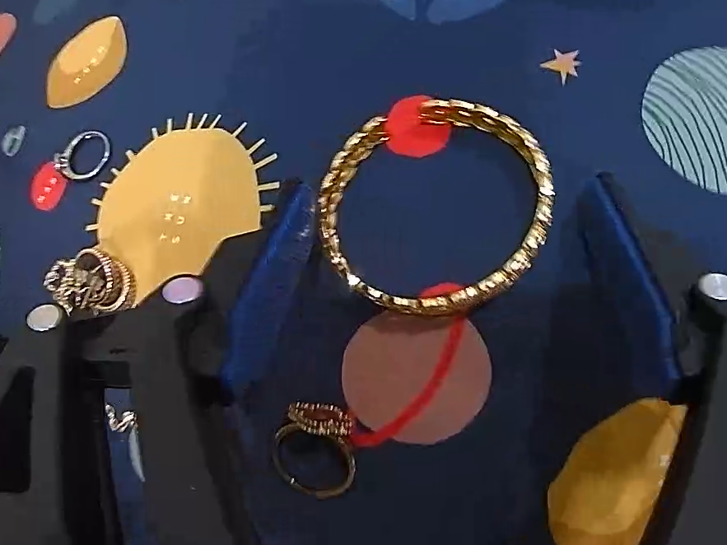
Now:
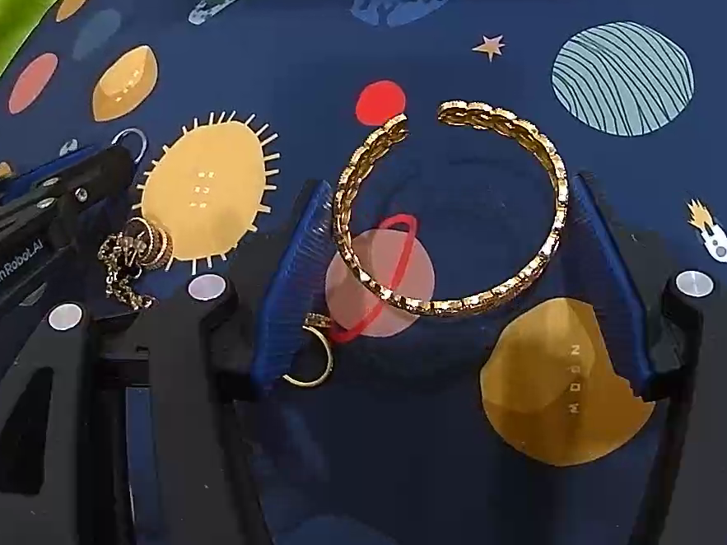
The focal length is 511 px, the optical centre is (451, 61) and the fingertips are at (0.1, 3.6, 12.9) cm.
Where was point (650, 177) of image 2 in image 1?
out of view
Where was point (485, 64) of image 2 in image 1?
[555, 87]
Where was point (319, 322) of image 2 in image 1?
[339, 425]
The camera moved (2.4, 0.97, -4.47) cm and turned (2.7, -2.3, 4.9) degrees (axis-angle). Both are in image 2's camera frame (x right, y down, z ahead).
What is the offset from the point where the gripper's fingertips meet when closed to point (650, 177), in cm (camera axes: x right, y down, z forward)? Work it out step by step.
Match in image 1: out of view, so can't triangulate
Depth ≈ 14.5 cm
Right of the camera ≈ 6.1 cm
Down from the camera ≈ 3.5 cm
Offset = (right, down, depth) - fingertips = (6.1, 3.5, 14.5) - (0.1, 3.6, 12.9) = (6.0, -0.1, 1.6) cm
If I closed now, would that point be between the fingertips? no
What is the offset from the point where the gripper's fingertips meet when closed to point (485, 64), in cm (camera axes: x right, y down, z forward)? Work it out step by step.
Match in image 1: (555, 87)
Lens distortion: small
Corrected for the turn = (555, 87) rotated by (-2.7, 2.3, -4.9) degrees = (580, 102)
Shift in x = 580 - 485 = 95 px
Pixels from centre = 580 - 451 = 129 px
Depth = (focal length · move right - pixels from centre · move ahead) / shift = (511 · 2.4 - 129 · (-4.47)) / 95 = (1226.4 - (-576.63)) / 95 = 1803.03 / 95 = 19.0 cm
Right of the camera = (x - centre x) · depth / focal length = (485 - 451) · 19.0 / 511 = 1.3 cm
Down from the camera = (y - centre y) · depth / focal length = (64 - 61) · 19.0 / 511 = 0.1 cm
Offset = (right, down, depth) - fingertips = (1.3, 0.1, 19.0) - (0.1, 3.6, 12.9) = (1.2, -3.5, 6.1) cm
If I closed now, would that point be between the fingertips? no
